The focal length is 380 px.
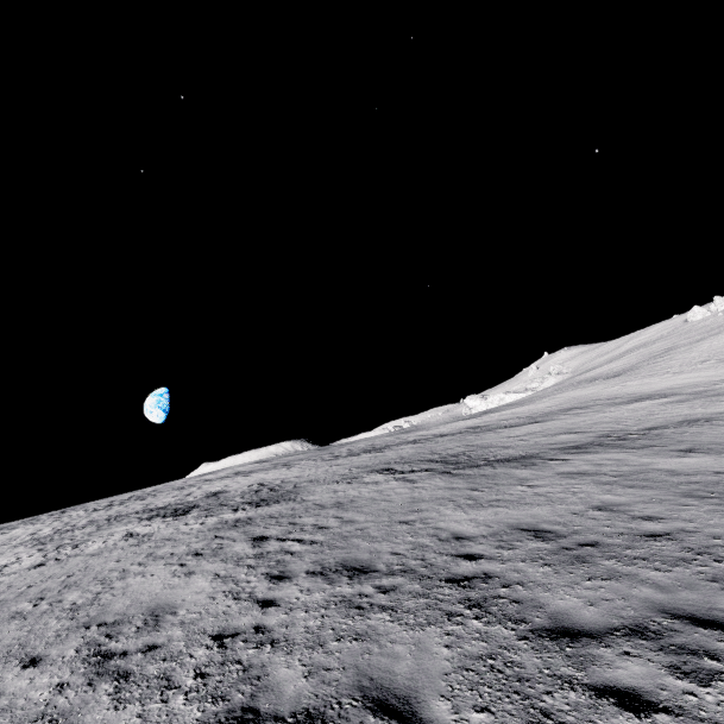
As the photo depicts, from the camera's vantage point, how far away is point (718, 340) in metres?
46.5

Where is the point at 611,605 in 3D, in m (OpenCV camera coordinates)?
(3.58, 3.51, 5.43)

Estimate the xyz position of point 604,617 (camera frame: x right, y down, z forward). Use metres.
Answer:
(3.32, 3.52, 5.19)

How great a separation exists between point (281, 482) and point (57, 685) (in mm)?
19994

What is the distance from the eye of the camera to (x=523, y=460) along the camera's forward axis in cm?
1703

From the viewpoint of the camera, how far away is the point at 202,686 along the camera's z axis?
5.23 metres

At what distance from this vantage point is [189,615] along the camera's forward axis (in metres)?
7.52

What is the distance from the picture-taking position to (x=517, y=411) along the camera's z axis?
42062mm

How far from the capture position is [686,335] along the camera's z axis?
195 feet

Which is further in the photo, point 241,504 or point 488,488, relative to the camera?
point 241,504

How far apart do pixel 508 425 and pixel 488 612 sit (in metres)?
28.6

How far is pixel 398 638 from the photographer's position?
548 cm

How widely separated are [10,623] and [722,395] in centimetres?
3571

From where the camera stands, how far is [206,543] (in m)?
12.8

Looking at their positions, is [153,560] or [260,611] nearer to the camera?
[260,611]

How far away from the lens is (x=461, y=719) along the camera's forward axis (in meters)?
3.93

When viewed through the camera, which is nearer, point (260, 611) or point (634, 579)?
point (634, 579)

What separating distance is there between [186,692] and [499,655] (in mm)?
4197

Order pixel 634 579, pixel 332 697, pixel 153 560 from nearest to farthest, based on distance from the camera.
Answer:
pixel 332 697
pixel 634 579
pixel 153 560

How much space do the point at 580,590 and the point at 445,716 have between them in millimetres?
3222

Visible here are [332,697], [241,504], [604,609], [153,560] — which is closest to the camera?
[332,697]

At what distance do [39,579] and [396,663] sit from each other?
47.5 feet

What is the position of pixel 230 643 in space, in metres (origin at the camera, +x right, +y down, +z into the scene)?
(-2.13, 4.58, 6.18)
